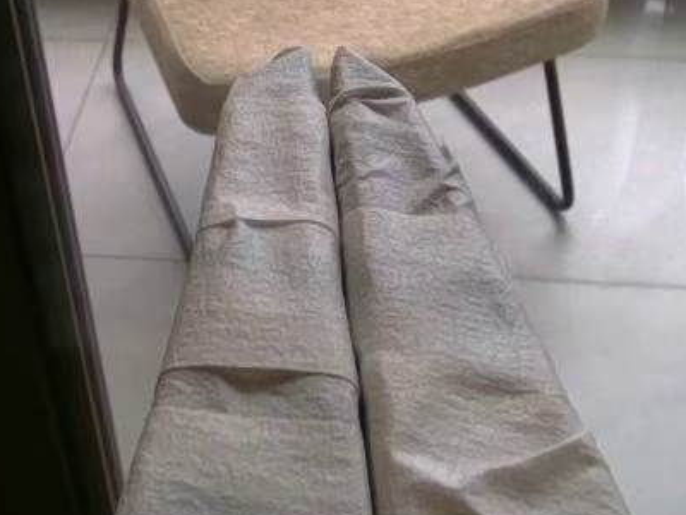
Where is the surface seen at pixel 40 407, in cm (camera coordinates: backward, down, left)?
(-76.7, 10.6, 21.0)

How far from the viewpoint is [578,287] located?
162.3 cm

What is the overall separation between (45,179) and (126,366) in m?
0.87

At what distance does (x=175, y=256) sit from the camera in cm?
165.2

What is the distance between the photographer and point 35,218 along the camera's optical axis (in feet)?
2.16

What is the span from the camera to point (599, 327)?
1.57 metres

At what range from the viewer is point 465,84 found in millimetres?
1424

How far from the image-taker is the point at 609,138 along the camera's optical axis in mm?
1836

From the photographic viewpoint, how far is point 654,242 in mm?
1679

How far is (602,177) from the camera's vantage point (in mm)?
1776

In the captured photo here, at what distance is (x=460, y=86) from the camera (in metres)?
1.42

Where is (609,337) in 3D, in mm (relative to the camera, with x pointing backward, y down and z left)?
(-1566, 108, -357)

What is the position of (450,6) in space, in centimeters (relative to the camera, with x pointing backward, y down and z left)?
(-146.1, -32.6, -13.9)

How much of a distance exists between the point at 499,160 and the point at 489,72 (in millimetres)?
389
